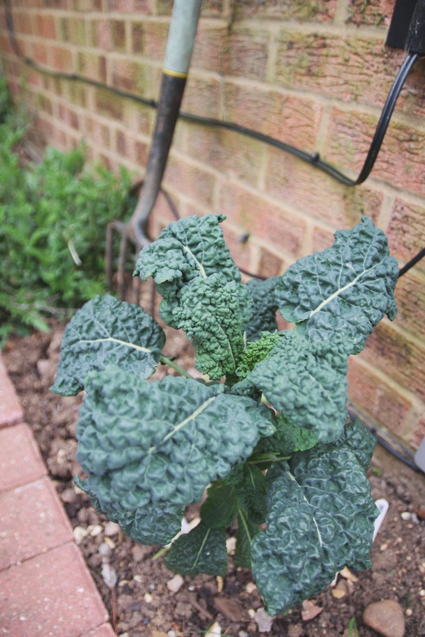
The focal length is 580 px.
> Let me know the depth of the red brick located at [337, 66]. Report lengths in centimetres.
73.3 centimetres
